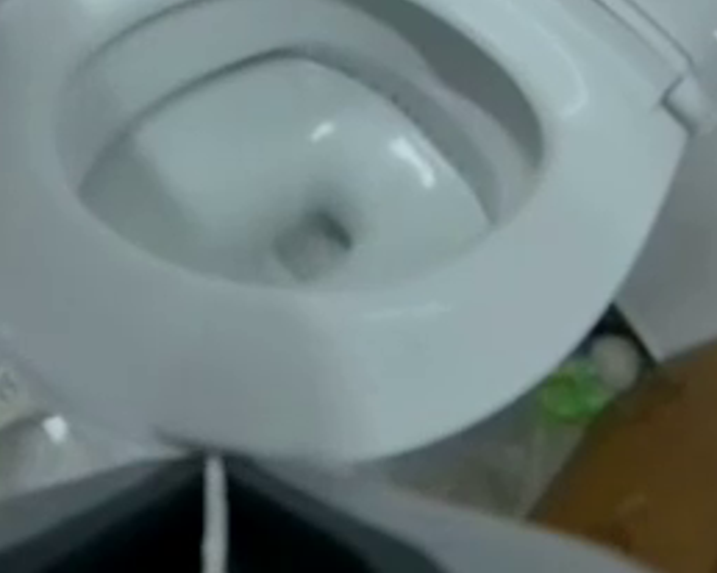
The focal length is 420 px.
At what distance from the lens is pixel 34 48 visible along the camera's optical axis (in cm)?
13.4

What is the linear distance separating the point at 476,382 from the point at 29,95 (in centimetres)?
21.1

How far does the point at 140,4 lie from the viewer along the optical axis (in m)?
0.180

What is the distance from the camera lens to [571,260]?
0.636 ft

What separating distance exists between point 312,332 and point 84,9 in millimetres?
199

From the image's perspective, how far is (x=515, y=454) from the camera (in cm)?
68.7

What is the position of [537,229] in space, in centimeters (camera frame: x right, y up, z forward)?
(8.2, 2.5, 19.5)

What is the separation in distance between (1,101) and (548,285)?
9.61 inches

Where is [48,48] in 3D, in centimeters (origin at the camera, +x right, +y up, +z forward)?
(-13.6, 11.3, 13.8)

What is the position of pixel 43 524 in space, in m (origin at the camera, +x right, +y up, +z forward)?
(-0.052, -0.045, 0.055)

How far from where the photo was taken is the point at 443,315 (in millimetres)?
159

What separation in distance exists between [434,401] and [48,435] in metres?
0.558

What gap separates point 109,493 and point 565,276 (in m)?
0.189

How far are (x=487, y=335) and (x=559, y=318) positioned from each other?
40 millimetres

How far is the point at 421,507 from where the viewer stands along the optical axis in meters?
0.082

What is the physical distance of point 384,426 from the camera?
5.38 inches

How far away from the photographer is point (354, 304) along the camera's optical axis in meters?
0.148

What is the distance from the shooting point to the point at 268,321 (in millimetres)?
135
